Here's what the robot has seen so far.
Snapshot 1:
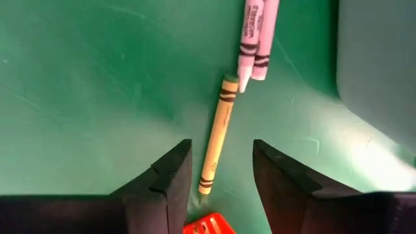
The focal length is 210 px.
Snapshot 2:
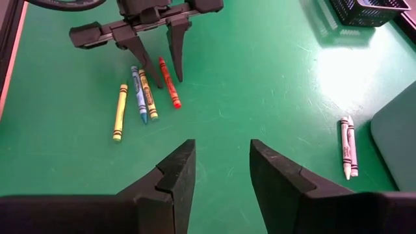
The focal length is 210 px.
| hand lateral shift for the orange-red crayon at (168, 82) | Left: 2.5 inches |
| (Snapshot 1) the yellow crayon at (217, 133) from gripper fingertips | 0.8 inches |
